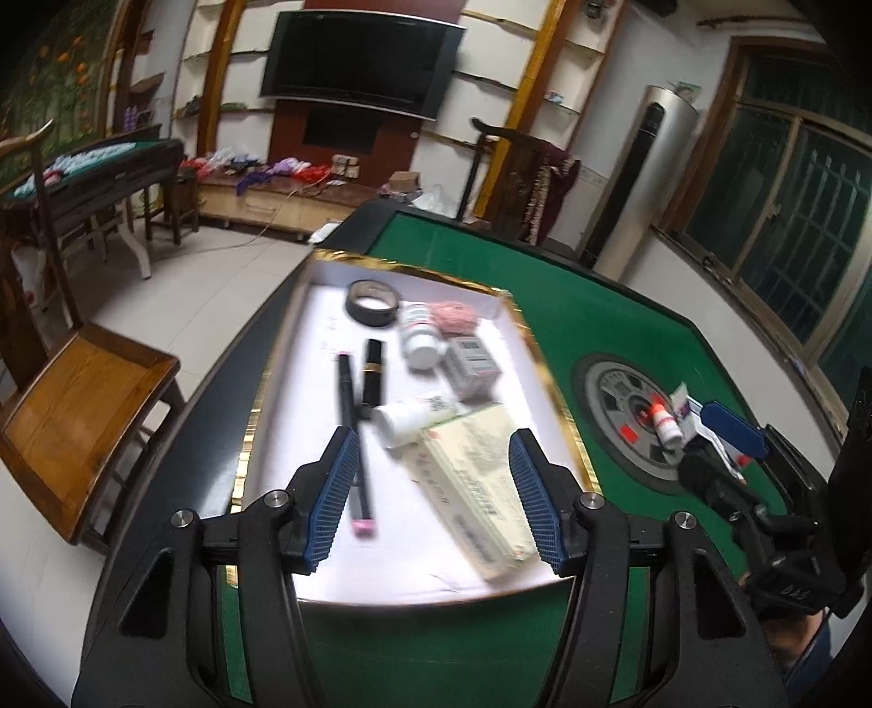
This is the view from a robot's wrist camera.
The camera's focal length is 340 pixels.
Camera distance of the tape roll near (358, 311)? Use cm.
roughly 31.6 cm
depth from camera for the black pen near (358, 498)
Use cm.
roughly 18.5 cm
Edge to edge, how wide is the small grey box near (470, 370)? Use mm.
roughly 43 mm
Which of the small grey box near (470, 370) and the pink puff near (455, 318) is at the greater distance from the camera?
the pink puff
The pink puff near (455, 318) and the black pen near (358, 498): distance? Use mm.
roughly 206 mm
